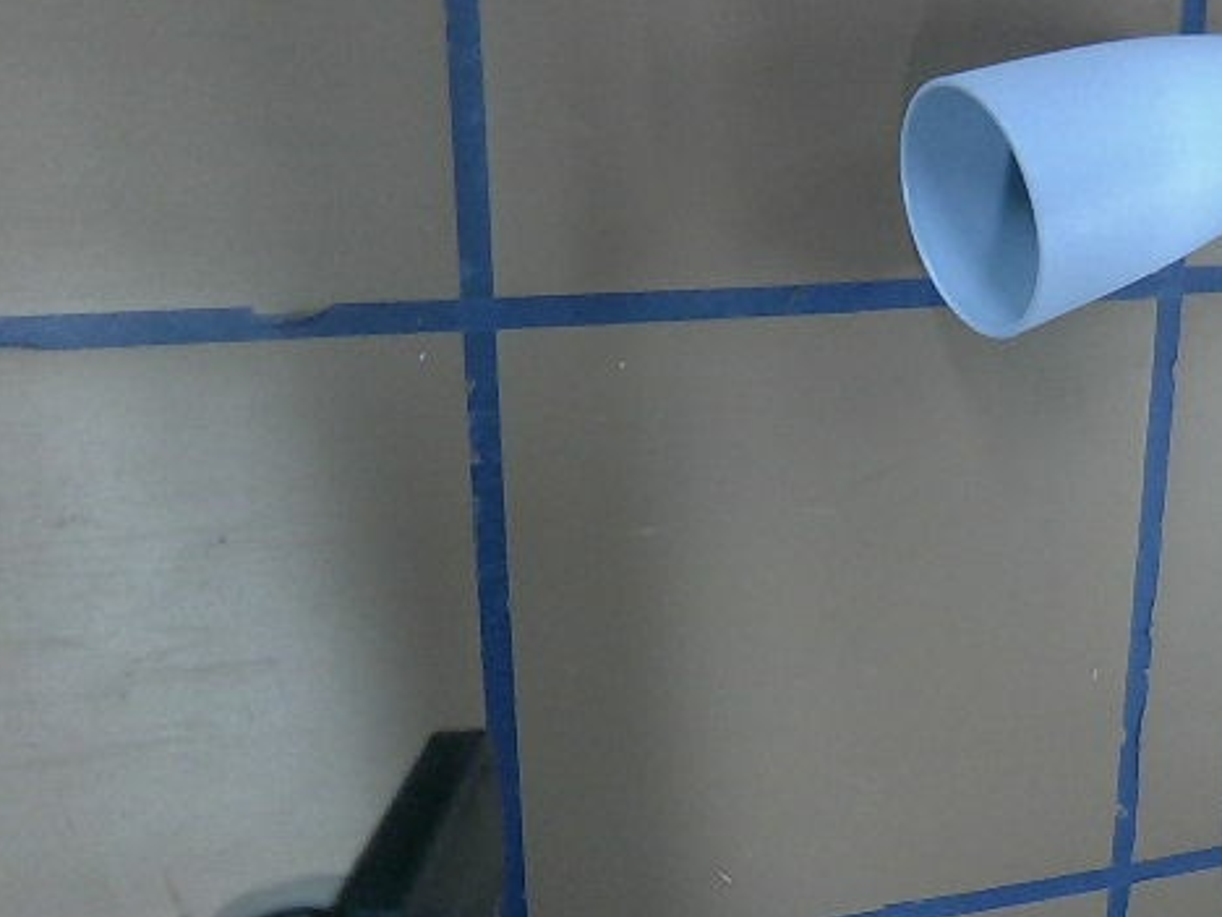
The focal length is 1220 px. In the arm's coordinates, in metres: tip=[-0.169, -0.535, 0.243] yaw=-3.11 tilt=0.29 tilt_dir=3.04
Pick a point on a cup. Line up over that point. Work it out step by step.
Cup: at (1069, 173)
Spot straight below the gripper: (607, 402)
Error right in the image: about 0.120 m
Error up in the image: about 0.068 m
Image right, in the arm's axes = (cos(yaw), sin(yaw)) = (cos(-3.11), sin(-3.11)) = (-1.000, -0.032)
Image up, in the arm's axes = (-sin(yaw), cos(yaw)) = (0.032, -1.000)
Move = error right * image right + error up * image up = 0.120 * (-1.000, -0.032) + 0.068 * (0.032, -1.000) = (-0.118, -0.072) m
Goal = tip + move = (-0.169, -0.535) + (-0.118, -0.072) = (-0.287, -0.607) m
Length of the move = sqrt((-0.118)^2 + (-0.072)^2) = 0.138 m
Already lined up (within 0.02 m)? 0.138 >= 0.02, so no
